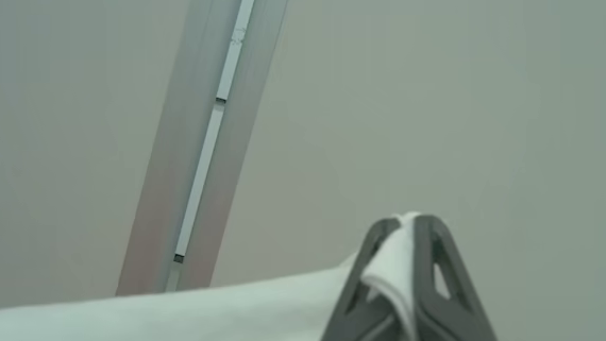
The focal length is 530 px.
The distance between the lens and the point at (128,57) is 43.7 cm.
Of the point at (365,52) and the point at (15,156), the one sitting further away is the point at (15,156).
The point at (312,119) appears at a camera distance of 40.4 cm.
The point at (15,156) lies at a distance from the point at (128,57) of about 12.4 cm.
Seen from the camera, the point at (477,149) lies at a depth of 38.0 cm.
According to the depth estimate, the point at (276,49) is 41.1 cm from the camera.
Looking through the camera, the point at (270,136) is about 41.2 cm away.
